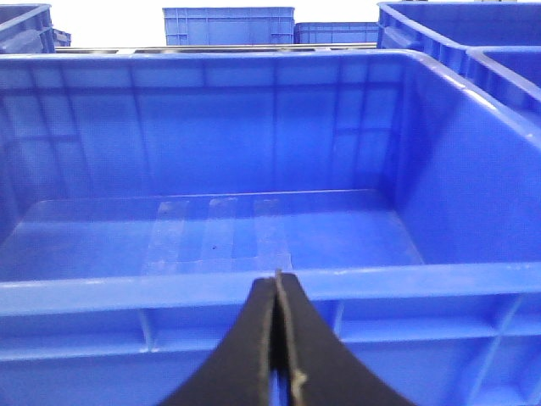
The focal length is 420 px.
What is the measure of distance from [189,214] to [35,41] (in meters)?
0.376

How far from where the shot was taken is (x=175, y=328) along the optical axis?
0.510ft

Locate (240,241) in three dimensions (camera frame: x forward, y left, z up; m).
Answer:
(0.417, 0.030, -0.039)

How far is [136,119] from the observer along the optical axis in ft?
1.384

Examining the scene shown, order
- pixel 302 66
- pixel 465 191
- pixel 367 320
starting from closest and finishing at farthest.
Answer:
pixel 367 320 < pixel 465 191 < pixel 302 66

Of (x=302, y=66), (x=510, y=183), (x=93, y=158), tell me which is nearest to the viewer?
(x=510, y=183)

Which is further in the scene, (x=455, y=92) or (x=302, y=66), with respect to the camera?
(x=302, y=66)

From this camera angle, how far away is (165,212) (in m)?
0.455

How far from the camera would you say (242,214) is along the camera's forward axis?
0.453 metres

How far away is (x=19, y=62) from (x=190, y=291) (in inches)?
14.08

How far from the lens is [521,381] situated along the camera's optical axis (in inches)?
7.55

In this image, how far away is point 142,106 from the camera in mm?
414

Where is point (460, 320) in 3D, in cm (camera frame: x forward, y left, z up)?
(16.2, -7.3, -4.5)

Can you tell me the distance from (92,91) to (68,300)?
31.7cm

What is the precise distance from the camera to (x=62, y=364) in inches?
6.41

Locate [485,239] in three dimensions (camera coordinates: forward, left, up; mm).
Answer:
(294, -149, -25)

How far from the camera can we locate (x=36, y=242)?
41.3 cm

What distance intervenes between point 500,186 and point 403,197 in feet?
0.527

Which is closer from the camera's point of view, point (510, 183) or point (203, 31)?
point (510, 183)

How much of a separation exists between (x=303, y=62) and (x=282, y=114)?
5.6cm

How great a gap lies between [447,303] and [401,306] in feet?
0.055

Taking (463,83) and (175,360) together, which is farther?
(463,83)

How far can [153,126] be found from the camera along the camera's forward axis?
0.427 meters
